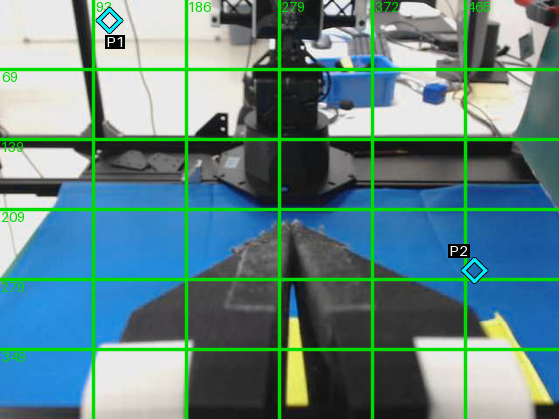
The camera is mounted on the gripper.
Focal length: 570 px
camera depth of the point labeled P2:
62.4 cm
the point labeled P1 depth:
378.5 cm
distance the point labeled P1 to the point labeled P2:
369.5 cm
